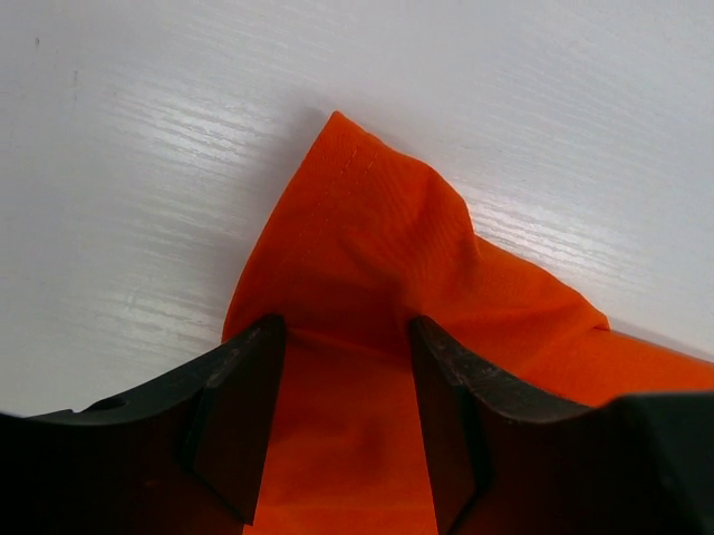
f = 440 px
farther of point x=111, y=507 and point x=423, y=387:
point x=423, y=387
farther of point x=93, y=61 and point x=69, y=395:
point x=69, y=395
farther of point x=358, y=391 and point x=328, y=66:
point x=358, y=391
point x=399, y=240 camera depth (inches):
5.7
